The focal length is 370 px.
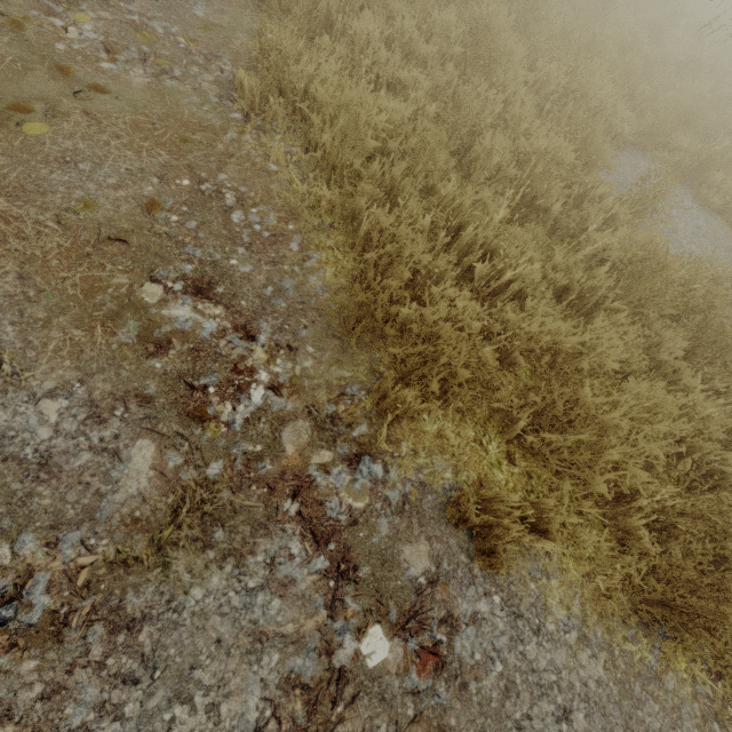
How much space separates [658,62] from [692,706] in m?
10.7

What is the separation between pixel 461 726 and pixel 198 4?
19.3 feet

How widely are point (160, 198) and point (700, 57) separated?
12864 millimetres

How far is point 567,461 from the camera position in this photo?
2514 millimetres

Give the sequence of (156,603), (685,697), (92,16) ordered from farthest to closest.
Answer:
1. (92,16)
2. (685,697)
3. (156,603)

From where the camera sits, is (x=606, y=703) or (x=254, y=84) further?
(x=254, y=84)

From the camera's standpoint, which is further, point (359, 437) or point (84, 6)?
point (84, 6)

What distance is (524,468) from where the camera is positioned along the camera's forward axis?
2.56 metres

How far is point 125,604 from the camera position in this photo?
1521 millimetres

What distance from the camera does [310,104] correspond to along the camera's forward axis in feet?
10.8

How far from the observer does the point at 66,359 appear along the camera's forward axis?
183cm

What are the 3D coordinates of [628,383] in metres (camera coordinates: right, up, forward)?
(2.16, -0.15, 3.02)

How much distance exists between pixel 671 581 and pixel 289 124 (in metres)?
4.50

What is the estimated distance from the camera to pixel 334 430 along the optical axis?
2176mm

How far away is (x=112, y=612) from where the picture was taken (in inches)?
58.9

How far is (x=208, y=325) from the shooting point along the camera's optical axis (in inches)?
85.5

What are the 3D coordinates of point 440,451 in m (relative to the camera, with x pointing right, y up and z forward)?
(0.49, -0.55, 2.38)

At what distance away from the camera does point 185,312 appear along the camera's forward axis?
2.15 metres

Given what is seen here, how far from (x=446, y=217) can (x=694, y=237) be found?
4.99 meters

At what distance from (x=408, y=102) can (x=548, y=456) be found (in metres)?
3.41

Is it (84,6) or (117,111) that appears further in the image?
(84,6)

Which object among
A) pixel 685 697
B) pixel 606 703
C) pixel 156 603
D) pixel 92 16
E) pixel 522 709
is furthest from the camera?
pixel 92 16

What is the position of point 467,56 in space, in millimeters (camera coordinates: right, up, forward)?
(1269, 3880, 4590)
